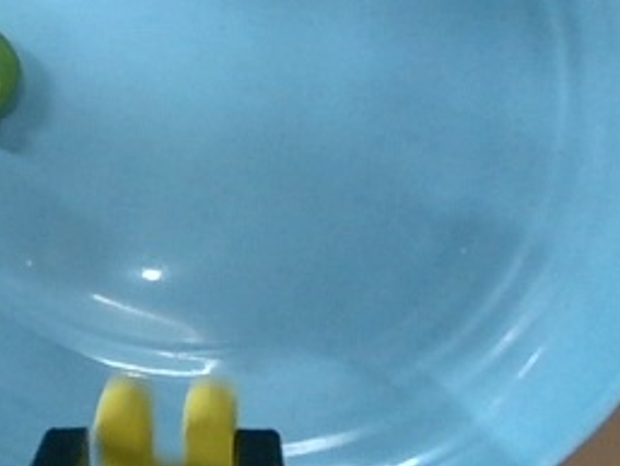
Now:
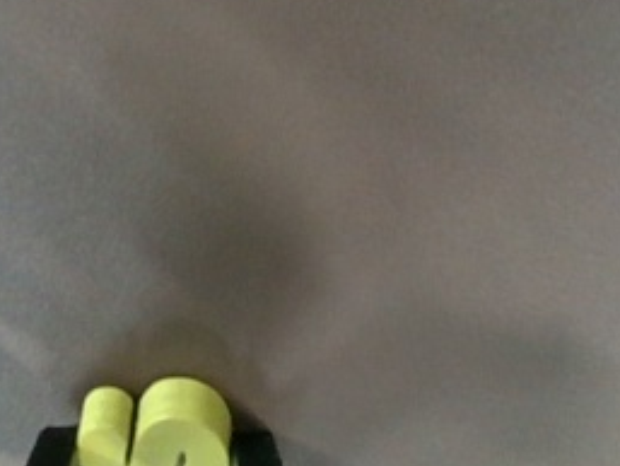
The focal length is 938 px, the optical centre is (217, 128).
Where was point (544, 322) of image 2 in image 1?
out of view
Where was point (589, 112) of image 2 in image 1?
out of view
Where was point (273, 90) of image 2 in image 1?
out of view
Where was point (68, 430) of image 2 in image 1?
on the gripper
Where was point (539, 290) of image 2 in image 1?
out of view
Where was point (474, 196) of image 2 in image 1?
out of view
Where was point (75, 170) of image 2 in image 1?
out of view
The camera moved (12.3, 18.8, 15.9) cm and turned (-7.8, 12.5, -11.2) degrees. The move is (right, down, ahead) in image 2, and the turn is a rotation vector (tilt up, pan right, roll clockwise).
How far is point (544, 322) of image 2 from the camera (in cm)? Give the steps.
Match in image 1: out of view, so can't triangulate
Estimated depth ≈ 13.3 cm
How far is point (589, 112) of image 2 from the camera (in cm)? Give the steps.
Match in image 1: out of view, so can't triangulate
Estimated depth ≈ 11.5 cm
